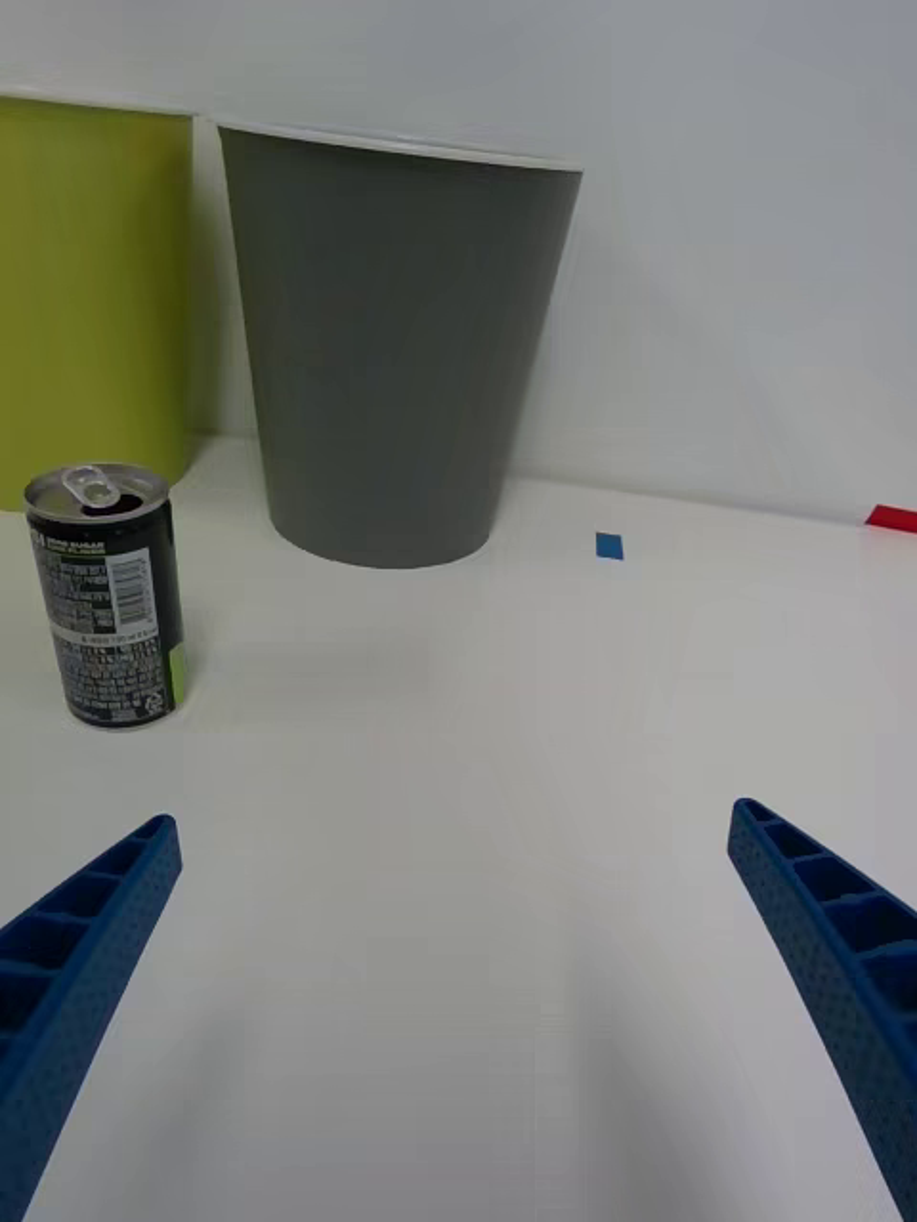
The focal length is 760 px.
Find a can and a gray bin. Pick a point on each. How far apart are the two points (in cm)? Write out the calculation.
Can: pixel (107, 594), depth ≈ 28.5 cm
Gray bin: pixel (394, 344), depth ≈ 38.5 cm
Offset across the image ≈ 16.6 cm
Depth offset = 38.5 − 28.5 = 10.0 cm
Straight-line distance = √(offset across the image² + depth offset²) = √(16.6² + 10.0²) = 19.4 cm
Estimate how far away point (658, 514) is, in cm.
58.6
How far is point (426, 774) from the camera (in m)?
0.324
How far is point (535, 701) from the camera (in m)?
0.374
